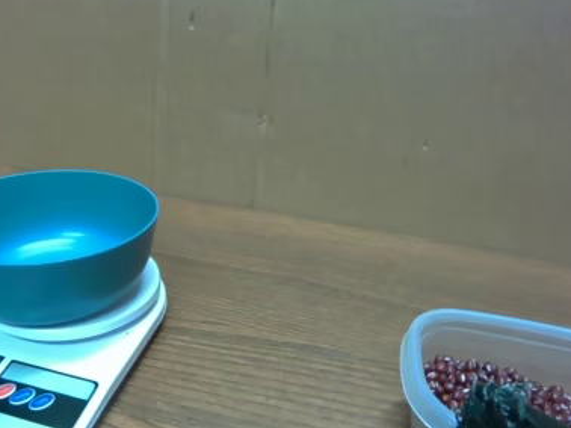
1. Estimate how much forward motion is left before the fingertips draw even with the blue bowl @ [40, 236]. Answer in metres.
About 0.328 metres
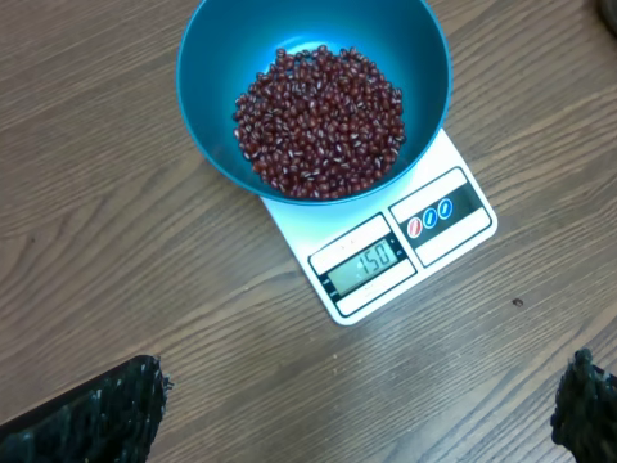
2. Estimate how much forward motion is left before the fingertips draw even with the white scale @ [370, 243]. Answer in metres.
About 0.215 metres
